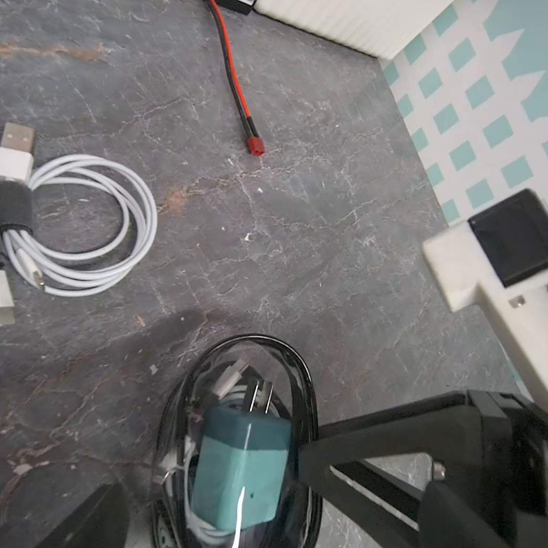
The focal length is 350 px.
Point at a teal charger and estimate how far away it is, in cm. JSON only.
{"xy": [245, 440], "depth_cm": 14.6}
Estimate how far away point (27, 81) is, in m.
0.193
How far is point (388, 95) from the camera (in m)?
0.527
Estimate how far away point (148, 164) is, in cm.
22.3
